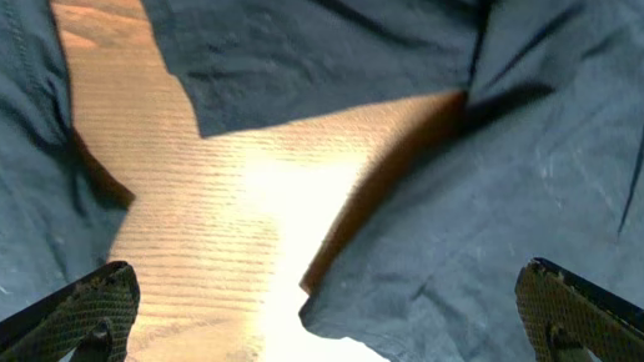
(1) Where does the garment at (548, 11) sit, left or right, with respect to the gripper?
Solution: My answer: right.
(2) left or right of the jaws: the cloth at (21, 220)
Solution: The cloth at (21, 220)? left.
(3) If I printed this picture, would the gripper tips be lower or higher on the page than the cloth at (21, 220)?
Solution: The gripper tips are lower in the picture.
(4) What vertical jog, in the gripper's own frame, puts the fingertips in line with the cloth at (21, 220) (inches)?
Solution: The up/down move of the end effector in its own frame that lines it up with the cloth at (21, 220) is 2.7 in down.
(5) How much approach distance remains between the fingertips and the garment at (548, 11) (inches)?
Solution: Close to 6.5 in.
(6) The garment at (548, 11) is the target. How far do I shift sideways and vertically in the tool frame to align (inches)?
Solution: It's 4.9 in right and 1.4 in up in the gripper's frame.
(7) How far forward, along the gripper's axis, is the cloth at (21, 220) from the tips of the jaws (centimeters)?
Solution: I'd say 11.1 cm.
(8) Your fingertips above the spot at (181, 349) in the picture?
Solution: Yes.
